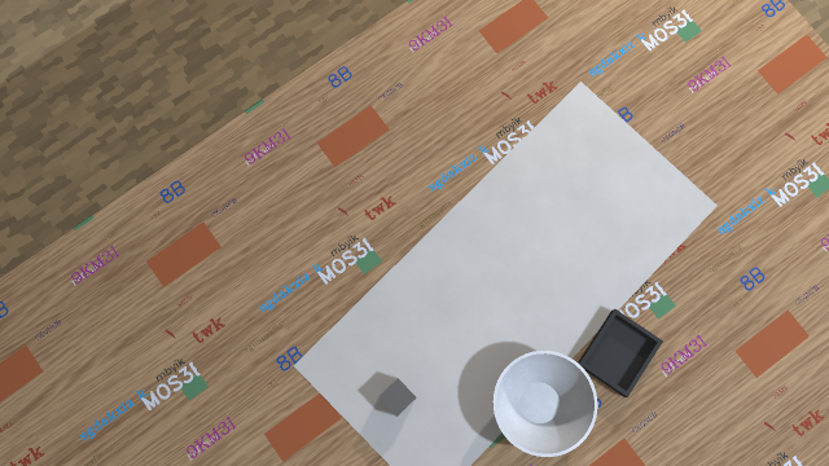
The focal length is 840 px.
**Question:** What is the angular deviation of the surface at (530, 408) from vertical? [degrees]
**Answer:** About 90°.

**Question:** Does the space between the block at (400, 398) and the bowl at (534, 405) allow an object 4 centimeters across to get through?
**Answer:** Yes.

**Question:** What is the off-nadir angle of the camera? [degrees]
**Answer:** About 11°.

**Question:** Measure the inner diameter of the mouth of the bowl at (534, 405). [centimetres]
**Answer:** About 10 centimeters.

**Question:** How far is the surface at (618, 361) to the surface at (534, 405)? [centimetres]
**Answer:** About 10 centimeters.

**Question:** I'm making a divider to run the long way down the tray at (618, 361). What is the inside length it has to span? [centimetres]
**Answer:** About 6 centimeters.

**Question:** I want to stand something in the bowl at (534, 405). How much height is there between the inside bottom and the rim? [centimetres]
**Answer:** About 4 centimeters.

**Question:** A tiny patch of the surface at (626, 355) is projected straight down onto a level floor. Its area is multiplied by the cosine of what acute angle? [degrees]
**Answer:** About 0°.

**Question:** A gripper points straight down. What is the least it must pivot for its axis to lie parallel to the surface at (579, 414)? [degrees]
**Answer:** About 35°.

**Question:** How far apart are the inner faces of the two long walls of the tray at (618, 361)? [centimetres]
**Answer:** About 5 centimeters.

